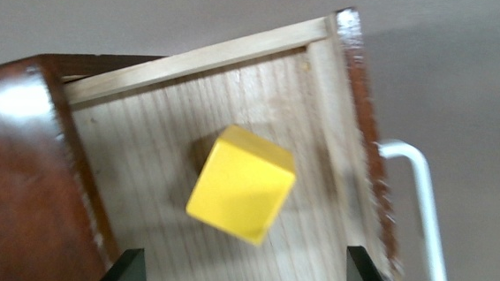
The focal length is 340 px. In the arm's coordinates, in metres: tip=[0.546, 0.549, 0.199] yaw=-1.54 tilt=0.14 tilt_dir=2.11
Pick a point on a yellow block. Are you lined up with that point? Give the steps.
Yellow block: at (242, 183)
Where the gripper would land: (252, 235)
Error right in the picture ≈ -0.005 m
Error up in the picture ≈ 0.029 m
Picture right, in the arm's axes = (cos(yaw), sin(yaw)) = (cos(-1.54), sin(-1.54)) = (0.031, -1.000)
Picture up, in the arm's axes = (-sin(yaw), cos(yaw)) = (1.000, 0.031)
Move = error right × picture right + error up × picture up = -0.005 × (0.031, -1.000) + 0.029 × (1.000, 0.031) = (0.029, 0.006) m
New position = tip + move = (0.546, 0.549) + (0.029, 0.006) = (0.575, 0.555) m
Distance to move = √(0.029² + 0.006²) = 0.030 m
Lined up (within 0.02 m)? 0.030 ≥ 0.02, so no
